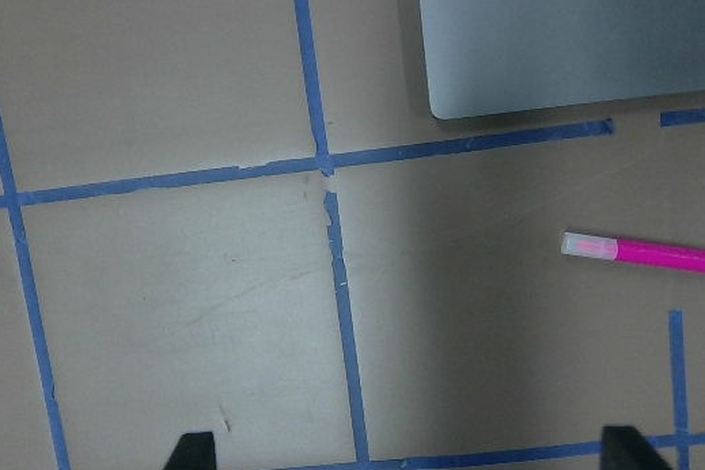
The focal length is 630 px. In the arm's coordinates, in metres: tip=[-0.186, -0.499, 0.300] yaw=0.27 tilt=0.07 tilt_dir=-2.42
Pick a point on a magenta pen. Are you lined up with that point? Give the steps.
Magenta pen: at (633, 251)
Going straight down, the gripper lands at: (400, 237)
Offset right in the picture ≈ 0.165 m
Offset up in the picture ≈ -0.009 m
Picture right, in the arm's axes = (cos(yaw), sin(yaw)) = (cos(0.27), sin(0.27)) = (0.964, 0.267)
Picture up, in the arm's axes = (-sin(yaw), cos(yaw)) = (-0.267, 0.964)
Move = offset right × picture right + offset up × picture up = 0.165 × (0.964, 0.267) + (-0.009) × (-0.267, 0.964) = (0.161, 0.035) m
Target = tip + move = (-0.186, -0.499) + (0.161, 0.035) = (-0.025, -0.464) m
Length of the move = √(0.161² + 0.035²) = 0.165 m
Lined up (within 0.02 m)? 0.165 ≥ 0.02, so no
